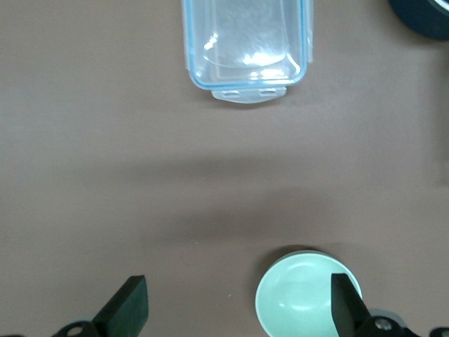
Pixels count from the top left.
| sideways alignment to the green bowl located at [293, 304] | right by 0.059 metres |
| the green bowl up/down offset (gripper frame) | down by 0.162 metres |
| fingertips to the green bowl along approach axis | 0.250 metres |
